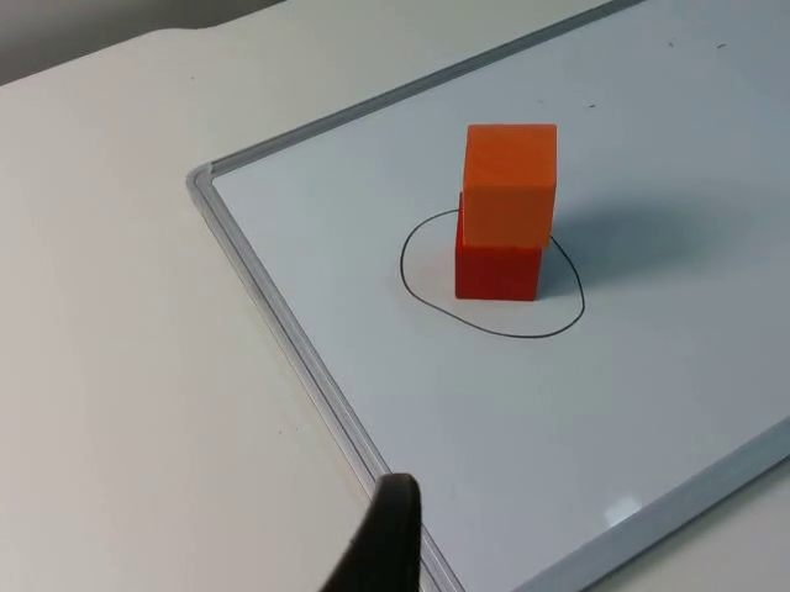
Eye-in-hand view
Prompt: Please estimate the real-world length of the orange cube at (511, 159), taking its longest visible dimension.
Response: 2.7 inches

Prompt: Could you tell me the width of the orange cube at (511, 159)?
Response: 1.9 inches

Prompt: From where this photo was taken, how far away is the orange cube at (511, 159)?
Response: 16.2 inches

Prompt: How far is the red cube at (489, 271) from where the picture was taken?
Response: 18.0 inches

